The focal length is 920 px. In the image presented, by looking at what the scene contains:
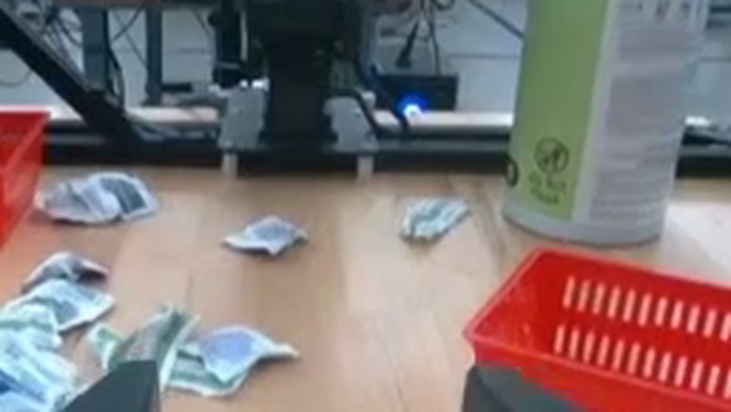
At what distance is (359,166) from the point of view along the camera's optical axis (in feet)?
2.405

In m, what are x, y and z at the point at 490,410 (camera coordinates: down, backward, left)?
(0.021, -0.098, -0.013)

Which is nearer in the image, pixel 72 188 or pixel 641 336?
pixel 641 336

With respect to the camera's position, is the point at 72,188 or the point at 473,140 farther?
the point at 473,140

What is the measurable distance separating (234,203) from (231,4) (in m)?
0.153

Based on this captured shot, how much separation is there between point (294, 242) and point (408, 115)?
0.711 ft

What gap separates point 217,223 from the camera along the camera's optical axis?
0.630 meters

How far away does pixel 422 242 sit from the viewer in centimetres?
61.7

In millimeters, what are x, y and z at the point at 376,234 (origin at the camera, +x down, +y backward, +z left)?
(19, -623, -6)

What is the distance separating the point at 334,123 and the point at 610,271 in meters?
0.345

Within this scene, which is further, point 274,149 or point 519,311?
point 274,149

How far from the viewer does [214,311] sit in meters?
0.507

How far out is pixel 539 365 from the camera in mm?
385

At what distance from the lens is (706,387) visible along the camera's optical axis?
0.446 m

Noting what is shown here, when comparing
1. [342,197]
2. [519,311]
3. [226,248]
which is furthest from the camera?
[342,197]

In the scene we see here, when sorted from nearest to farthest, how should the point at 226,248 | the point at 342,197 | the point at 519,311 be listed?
1. the point at 519,311
2. the point at 226,248
3. the point at 342,197

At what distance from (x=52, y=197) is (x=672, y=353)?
41.3 centimetres

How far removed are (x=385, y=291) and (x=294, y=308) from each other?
2.28 inches

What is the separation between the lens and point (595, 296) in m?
0.464

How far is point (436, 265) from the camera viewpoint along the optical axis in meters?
0.583

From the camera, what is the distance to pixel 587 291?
46.6 cm

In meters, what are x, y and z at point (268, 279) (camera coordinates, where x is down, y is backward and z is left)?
(0.044, -0.547, 0.058)

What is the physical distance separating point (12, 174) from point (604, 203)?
0.378 m
